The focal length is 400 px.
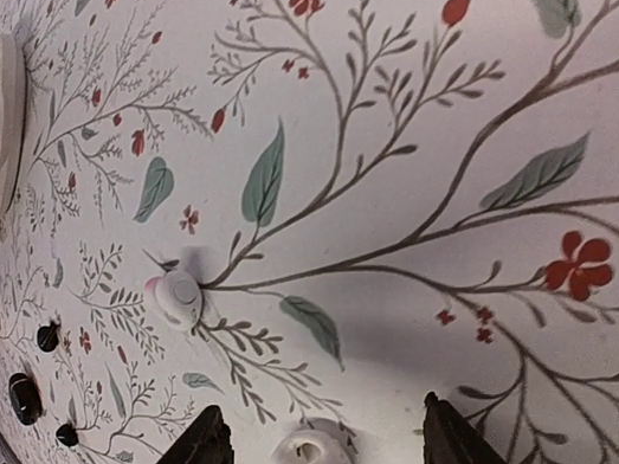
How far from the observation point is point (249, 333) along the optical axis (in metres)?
0.13

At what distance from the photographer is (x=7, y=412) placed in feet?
1.40

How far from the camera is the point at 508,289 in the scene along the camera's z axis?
8.4cm

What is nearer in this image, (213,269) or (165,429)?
(213,269)

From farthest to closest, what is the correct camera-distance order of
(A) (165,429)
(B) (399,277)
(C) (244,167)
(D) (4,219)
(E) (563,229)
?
(D) (4,219)
(A) (165,429)
(C) (244,167)
(B) (399,277)
(E) (563,229)

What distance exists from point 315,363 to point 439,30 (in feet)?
0.32

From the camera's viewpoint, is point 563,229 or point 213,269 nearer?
point 563,229

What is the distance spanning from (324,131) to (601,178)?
0.07 m

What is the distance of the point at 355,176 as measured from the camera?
0.344 feet

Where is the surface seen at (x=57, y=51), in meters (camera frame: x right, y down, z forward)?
(-0.177, -0.123, 0.224)

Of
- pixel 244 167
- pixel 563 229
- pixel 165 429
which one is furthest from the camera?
pixel 165 429

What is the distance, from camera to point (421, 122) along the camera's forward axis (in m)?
0.09

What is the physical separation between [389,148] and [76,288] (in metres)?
0.20

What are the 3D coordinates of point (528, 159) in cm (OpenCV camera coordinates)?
(4.9, -1.6, 8.0)

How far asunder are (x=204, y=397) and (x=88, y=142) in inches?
5.64

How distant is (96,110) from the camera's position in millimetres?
185

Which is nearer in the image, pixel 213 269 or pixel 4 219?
pixel 213 269

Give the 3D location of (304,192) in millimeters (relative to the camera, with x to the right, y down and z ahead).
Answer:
(-1, -11, 114)

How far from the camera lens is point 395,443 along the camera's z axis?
10.3 cm

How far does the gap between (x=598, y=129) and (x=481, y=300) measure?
1.88 inches

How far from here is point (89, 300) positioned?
20.1cm

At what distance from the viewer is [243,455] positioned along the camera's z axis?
0.456 ft

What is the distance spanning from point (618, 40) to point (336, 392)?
0.389ft
